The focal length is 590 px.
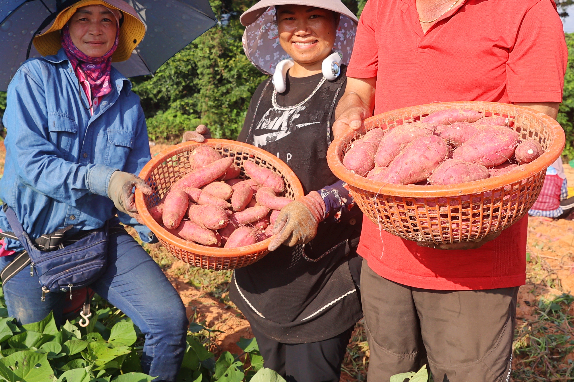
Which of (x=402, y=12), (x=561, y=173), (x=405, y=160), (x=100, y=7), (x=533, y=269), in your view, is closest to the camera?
(x=405, y=160)

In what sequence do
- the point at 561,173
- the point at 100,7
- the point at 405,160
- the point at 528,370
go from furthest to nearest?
1. the point at 561,173
2. the point at 528,370
3. the point at 100,7
4. the point at 405,160

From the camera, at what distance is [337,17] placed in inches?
93.7

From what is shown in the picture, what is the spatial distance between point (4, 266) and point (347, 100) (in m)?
1.45

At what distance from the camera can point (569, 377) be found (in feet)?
11.4

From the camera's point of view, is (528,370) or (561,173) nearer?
(528,370)

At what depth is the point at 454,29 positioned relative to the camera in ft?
5.72

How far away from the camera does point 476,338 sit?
5.93 feet

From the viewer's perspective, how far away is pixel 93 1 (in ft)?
7.16

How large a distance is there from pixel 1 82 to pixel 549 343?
347cm

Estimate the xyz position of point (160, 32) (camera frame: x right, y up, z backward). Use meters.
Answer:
(-0.63, 0.78, -2.83)

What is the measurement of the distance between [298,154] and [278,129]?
0.15 meters

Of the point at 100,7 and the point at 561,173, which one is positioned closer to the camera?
the point at 100,7

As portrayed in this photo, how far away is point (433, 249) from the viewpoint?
1807 millimetres

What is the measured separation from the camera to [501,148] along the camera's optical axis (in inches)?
60.1

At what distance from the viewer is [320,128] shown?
227 centimetres

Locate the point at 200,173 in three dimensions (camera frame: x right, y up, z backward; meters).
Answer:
(-0.33, 0.07, -2.24)

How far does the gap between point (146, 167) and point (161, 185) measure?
0.18m

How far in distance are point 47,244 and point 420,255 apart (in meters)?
1.30

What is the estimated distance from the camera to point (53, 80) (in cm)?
217

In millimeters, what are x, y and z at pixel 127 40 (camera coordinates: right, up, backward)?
(-725, 683, -2597)

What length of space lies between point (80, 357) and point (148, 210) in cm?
52

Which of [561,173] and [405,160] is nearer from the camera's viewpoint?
[405,160]
